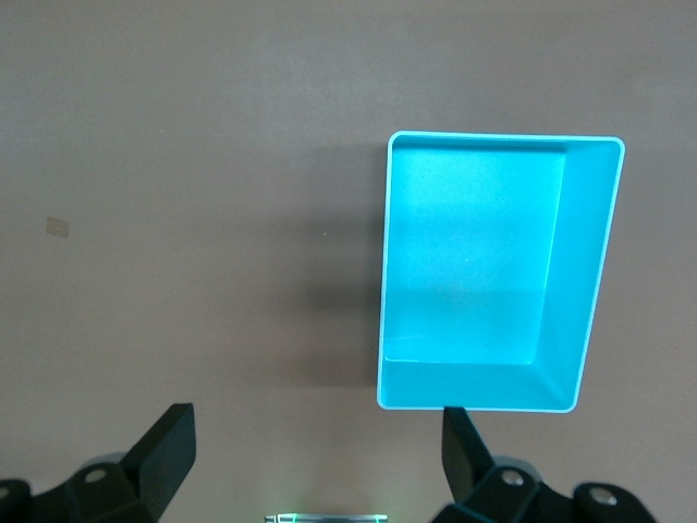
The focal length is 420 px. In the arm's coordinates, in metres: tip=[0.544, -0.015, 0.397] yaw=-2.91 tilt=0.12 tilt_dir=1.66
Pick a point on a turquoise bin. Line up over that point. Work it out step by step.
Turquoise bin: pixel (582, 271)
Where the gripper would land: (344, 237)
Offset right in the image: about 0.277 m
Offset up in the image: about -0.030 m
Image right, in the arm's axes = (cos(yaw), sin(yaw)) = (cos(-2.91), sin(-2.91)) = (-0.973, -0.230)
Image up, in the arm's axes = (-sin(yaw), cos(yaw)) = (0.230, -0.973)
Move = offset right * image right + offset up * image up = 0.277 * (-0.973, -0.230) + (-0.030) * (0.230, -0.973) = (-0.276, -0.035) m
Goal = tip + move = (0.544, -0.015) + (-0.276, -0.035) = (0.268, -0.050) m
Distance to move = sqrt((-0.276)^2 + (-0.035)^2) = 0.278 m
Already lined up (within 0.02 m)? 0.278 >= 0.02, so no
